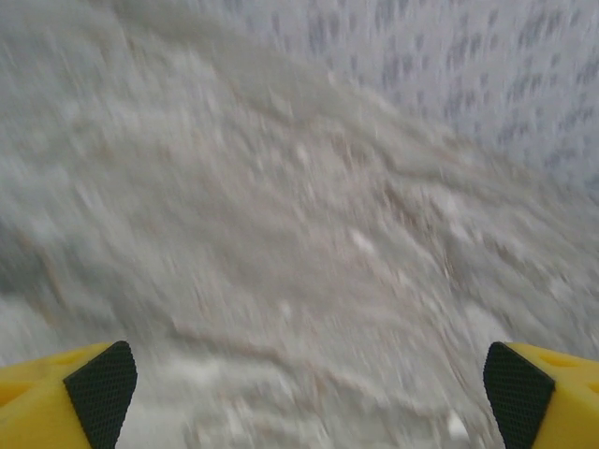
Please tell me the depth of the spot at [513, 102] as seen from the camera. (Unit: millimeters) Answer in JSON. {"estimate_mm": 535}
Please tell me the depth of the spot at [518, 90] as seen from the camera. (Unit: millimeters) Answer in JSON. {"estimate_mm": 517}
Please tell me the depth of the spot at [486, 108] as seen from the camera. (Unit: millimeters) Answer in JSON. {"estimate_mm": 544}
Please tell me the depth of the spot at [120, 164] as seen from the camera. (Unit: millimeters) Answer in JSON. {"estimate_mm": 288}
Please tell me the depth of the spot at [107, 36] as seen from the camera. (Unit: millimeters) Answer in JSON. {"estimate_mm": 346}
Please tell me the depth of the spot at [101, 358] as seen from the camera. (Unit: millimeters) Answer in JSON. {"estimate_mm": 79}
